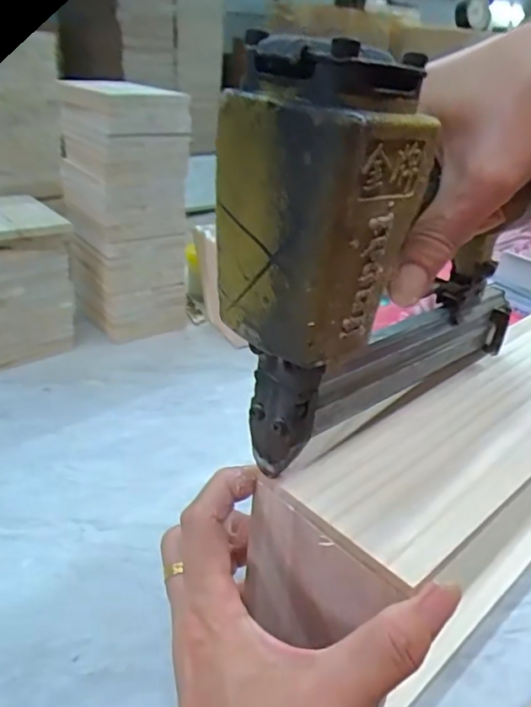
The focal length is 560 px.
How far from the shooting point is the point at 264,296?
0.198m

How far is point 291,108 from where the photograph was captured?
16.6 centimetres

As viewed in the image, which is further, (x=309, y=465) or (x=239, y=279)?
(x=309, y=465)

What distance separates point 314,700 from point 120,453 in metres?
0.294

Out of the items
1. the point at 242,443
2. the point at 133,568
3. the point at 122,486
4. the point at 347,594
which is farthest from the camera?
the point at 242,443

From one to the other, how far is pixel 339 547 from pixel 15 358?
16.73 inches

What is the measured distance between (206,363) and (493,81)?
411 millimetres

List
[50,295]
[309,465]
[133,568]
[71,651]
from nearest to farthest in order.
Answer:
[309,465]
[71,651]
[133,568]
[50,295]

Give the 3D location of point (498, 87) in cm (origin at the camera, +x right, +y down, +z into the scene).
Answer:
(9.2, -10.5, 22.3)

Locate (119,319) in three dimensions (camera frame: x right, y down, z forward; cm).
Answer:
(-15.5, -3.6, 59.8)

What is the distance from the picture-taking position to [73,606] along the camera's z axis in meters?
0.329

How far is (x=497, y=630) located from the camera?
0.336 m

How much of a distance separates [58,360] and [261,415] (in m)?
0.382

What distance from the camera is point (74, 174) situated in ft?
1.951

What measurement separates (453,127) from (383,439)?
0.150 meters

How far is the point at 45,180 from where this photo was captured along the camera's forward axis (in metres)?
0.668

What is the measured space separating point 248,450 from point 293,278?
0.306 metres

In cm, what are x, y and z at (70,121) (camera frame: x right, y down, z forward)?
(-19.4, -23.1, 56.2)

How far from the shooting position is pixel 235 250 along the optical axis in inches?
7.96

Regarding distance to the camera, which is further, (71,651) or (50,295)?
(50,295)

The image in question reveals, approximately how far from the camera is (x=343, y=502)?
0.812ft

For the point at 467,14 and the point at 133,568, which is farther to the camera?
the point at 467,14

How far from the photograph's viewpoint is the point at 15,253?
19.95 inches
